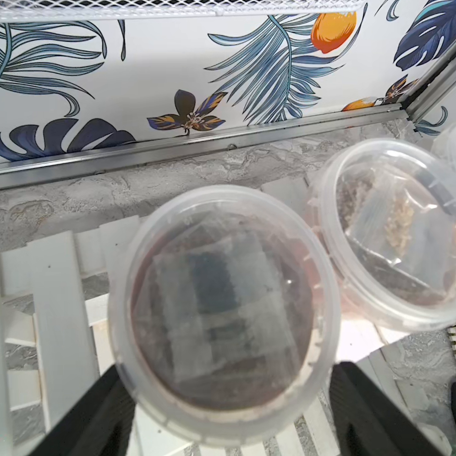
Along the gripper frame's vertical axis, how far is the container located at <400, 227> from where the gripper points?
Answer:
1.1 in up.
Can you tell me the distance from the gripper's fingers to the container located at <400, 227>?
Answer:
About 3.2 in.
